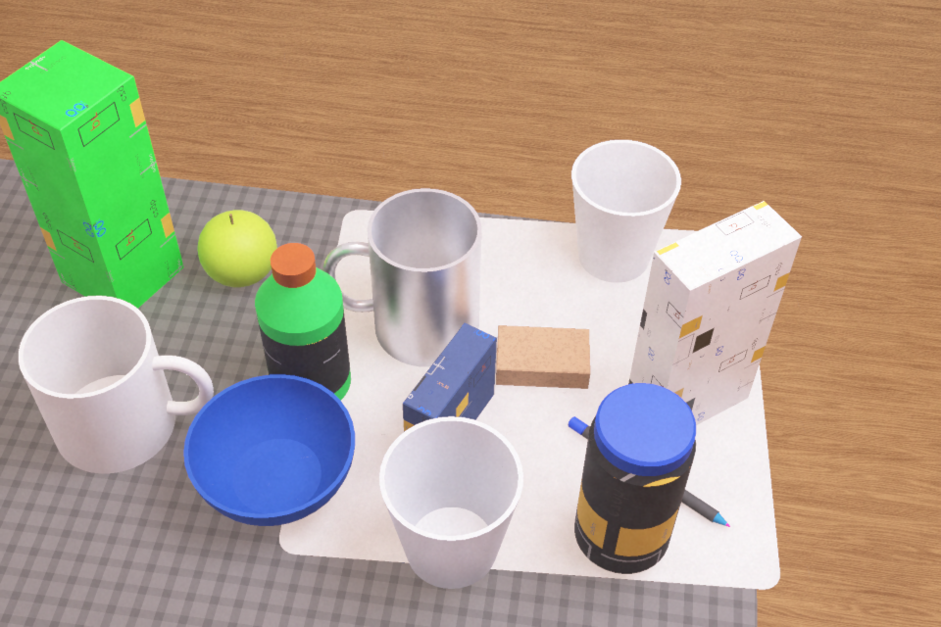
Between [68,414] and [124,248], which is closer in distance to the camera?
[68,414]

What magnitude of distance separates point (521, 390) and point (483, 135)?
1.269 m

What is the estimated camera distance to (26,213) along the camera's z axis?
102.5 cm

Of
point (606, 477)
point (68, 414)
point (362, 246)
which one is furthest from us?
point (362, 246)

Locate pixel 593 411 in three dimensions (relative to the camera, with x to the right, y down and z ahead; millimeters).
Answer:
(93, 75, 898)

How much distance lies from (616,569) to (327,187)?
1.336 m

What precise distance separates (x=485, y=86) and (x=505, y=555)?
150.9 centimetres

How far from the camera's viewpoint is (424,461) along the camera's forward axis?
31.49 inches

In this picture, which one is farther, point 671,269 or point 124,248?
point 124,248

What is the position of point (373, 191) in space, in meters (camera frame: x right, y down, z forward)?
(-0.165, -0.209, 2.028)

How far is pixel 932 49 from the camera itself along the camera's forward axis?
7.527 feet

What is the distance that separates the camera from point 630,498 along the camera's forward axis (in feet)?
2.396

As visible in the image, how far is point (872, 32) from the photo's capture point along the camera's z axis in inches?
91.55

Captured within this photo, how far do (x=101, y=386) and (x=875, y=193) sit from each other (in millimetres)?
1523

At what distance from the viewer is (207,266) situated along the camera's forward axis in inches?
37.12

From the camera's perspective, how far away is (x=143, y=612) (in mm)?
790

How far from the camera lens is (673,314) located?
2.521ft
